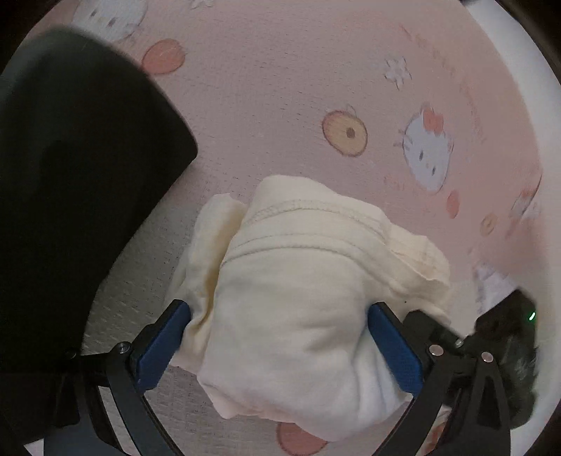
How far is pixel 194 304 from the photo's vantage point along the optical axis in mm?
108

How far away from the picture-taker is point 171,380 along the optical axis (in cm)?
15.4

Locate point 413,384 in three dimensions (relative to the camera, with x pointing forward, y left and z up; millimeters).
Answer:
(56, -52, -58)

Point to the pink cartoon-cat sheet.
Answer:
[280, 87]

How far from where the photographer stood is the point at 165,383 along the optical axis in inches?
5.90

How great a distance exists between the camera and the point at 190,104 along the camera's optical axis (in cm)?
18.7

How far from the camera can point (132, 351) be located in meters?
0.061

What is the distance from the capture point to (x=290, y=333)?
91 mm

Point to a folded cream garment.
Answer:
(298, 263)

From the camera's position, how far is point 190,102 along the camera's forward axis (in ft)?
0.612

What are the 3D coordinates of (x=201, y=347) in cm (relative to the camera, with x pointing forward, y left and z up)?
(10.2, 4.3, -6.1)

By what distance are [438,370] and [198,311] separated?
0.115 m

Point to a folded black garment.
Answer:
(70,175)

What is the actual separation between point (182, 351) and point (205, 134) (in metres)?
0.194

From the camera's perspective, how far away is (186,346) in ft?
0.329
